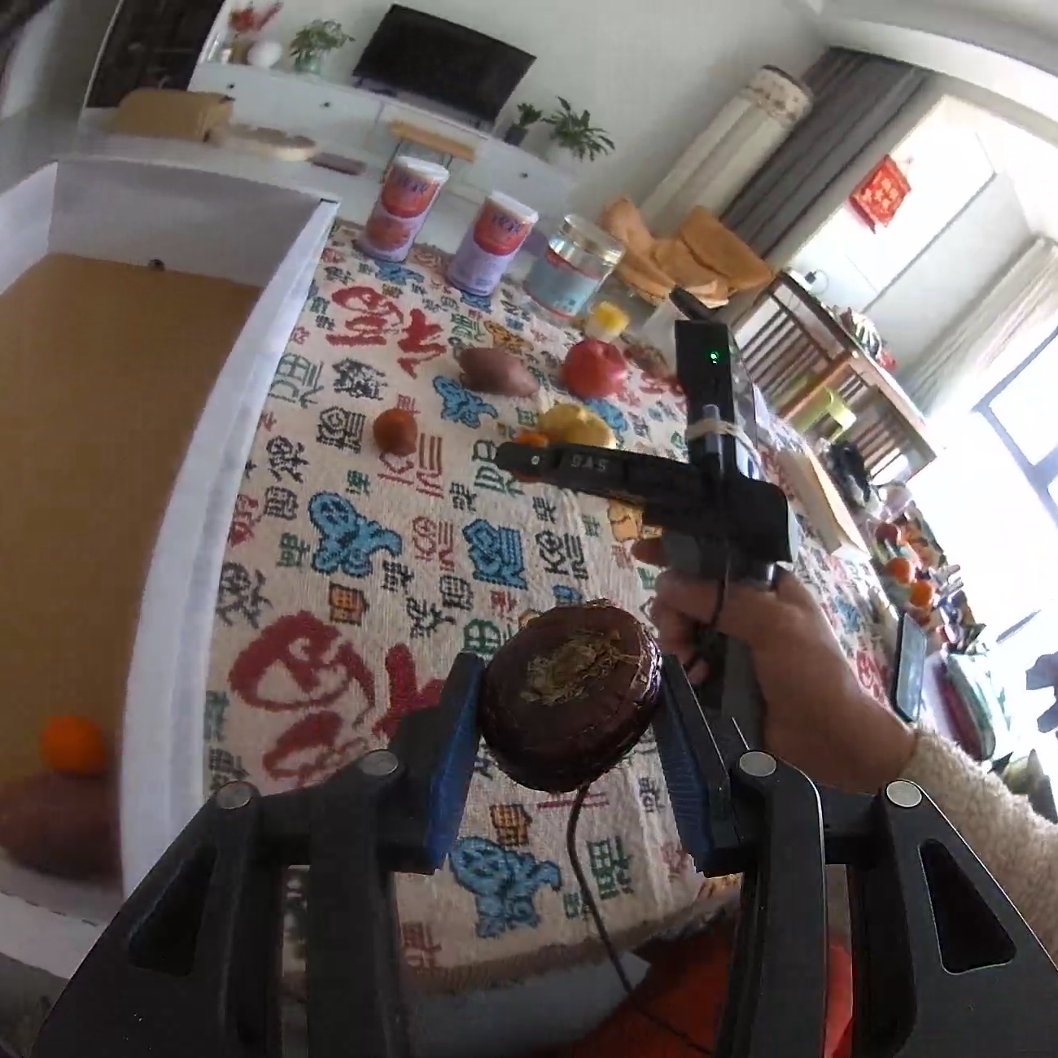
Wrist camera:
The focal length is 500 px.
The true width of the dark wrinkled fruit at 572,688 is 1.7 in.
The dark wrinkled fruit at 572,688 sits 4.1 in from the camera.
